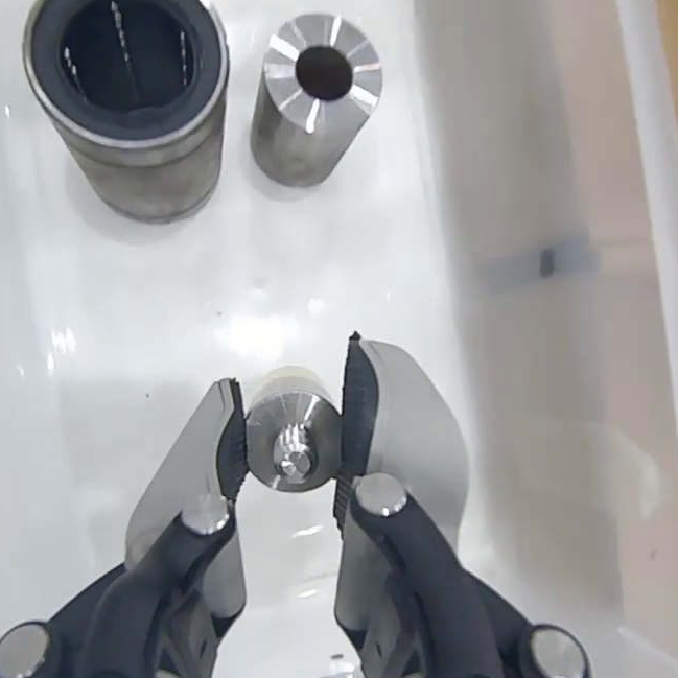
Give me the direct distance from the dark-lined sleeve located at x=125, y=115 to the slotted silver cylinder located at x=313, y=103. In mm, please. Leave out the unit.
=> 58
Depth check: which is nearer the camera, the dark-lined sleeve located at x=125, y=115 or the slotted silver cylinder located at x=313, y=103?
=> dark-lined sleeve
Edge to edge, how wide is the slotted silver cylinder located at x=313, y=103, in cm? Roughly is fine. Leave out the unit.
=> 4
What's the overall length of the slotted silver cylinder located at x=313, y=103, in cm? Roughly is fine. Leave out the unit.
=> 6
